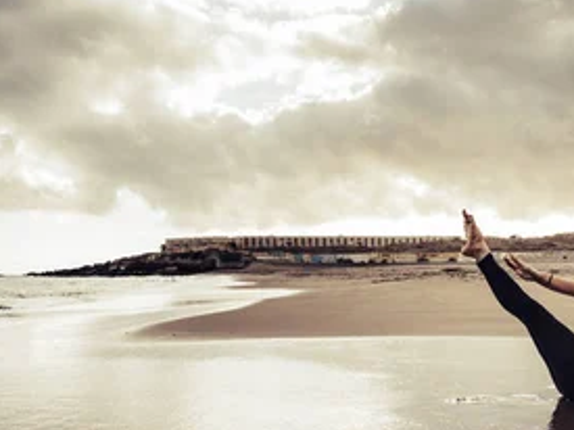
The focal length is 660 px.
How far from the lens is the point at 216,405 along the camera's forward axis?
6.36 m

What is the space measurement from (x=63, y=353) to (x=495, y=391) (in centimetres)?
705

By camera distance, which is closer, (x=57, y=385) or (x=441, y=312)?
(x=57, y=385)

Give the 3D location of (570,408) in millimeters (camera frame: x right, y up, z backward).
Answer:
(2630, -1794, -5710)

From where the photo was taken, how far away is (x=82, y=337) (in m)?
13.2

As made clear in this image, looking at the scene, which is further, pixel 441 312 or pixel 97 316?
pixel 97 316

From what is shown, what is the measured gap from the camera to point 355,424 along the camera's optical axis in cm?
534

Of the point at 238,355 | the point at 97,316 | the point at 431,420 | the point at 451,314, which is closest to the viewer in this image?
the point at 431,420

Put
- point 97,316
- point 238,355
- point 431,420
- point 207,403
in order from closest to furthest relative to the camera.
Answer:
point 431,420, point 207,403, point 238,355, point 97,316

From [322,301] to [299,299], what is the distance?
174 centimetres

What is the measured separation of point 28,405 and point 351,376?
137 inches

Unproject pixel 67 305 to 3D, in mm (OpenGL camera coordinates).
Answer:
(-8654, -3732, -26985)

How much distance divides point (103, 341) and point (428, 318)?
7044 millimetres

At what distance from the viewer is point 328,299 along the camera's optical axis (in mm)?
22169

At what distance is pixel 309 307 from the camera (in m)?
18.7

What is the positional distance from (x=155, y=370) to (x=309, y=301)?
42.3 ft

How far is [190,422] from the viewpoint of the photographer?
570 centimetres

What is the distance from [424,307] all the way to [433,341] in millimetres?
6668

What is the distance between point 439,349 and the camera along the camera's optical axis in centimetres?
983

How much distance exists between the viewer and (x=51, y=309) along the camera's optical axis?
80.8 feet

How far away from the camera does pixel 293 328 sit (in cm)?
1361

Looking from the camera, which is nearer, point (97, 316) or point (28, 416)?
point (28, 416)

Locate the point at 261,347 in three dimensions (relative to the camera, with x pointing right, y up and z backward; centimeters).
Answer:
(-40, -221, -1074)
